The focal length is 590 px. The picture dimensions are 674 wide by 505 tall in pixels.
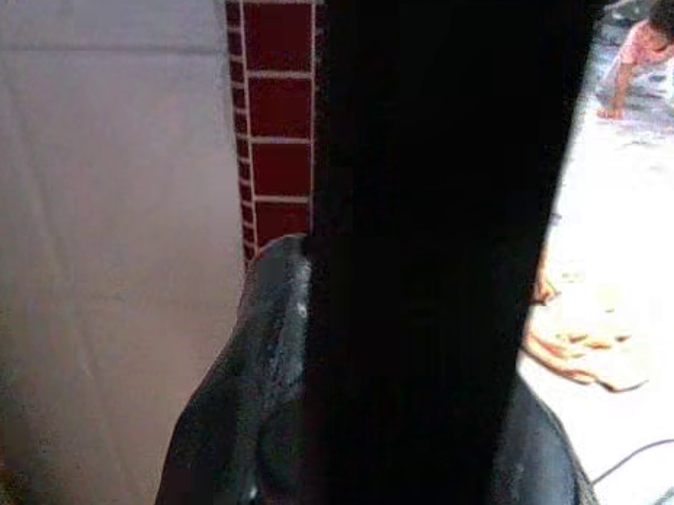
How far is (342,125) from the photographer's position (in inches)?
2.21

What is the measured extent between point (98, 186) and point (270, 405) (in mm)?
469

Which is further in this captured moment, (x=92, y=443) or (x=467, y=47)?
(x=92, y=443)

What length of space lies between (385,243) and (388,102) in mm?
13

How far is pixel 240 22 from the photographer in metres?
0.402

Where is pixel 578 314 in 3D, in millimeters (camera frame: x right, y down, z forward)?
(492, 127, 1235)

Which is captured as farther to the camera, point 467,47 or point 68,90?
point 68,90

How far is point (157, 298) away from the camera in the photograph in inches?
21.67

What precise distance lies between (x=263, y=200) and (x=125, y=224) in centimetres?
12.7

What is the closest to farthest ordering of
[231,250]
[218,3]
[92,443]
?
[218,3] → [231,250] → [92,443]

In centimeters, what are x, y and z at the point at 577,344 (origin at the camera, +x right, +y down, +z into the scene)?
(46.9, 18.1, 118.4)

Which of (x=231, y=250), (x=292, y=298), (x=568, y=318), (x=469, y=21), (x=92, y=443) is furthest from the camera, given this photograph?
(x=568, y=318)

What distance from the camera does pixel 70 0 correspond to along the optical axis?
1.325 ft

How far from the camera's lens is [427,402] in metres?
0.058

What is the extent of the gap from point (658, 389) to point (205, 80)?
41.33 inches

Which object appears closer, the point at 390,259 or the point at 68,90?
the point at 390,259

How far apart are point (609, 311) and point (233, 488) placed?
52.10 inches

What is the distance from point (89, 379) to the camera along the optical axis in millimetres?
626

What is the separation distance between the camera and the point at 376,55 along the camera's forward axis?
0.176ft

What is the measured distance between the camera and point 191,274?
0.531 metres

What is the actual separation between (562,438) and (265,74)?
393 millimetres

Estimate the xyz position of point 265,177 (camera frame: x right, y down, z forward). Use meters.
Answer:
(-0.057, -0.058, 0.467)

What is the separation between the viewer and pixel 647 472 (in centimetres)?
98.8
